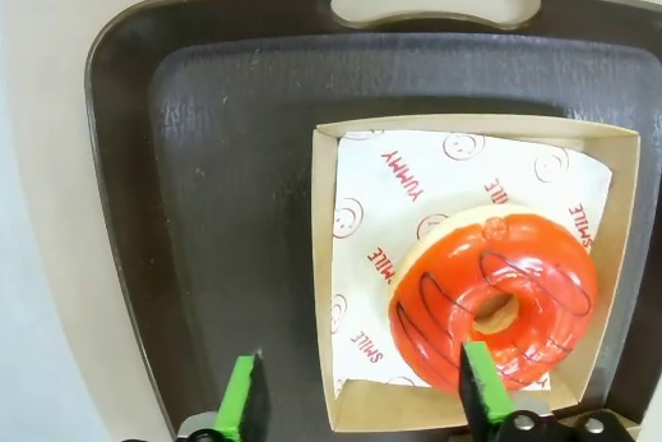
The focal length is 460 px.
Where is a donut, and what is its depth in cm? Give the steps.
Position in the image: (498, 276)
Opposite edges: (417, 374), (563, 227)
Size in pixels = √((563 − 417)² + (374 − 227)²) = 207 px
Actual size ≈ 8.5 cm
Distance = focal length × actual size / size in pixels = 460 × 8.5 / 207 = 18.9 cm
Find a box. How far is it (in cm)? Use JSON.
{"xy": [365, 406], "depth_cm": 21.0}
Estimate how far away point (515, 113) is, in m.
0.195
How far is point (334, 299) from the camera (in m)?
0.195
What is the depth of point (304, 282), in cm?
21.9
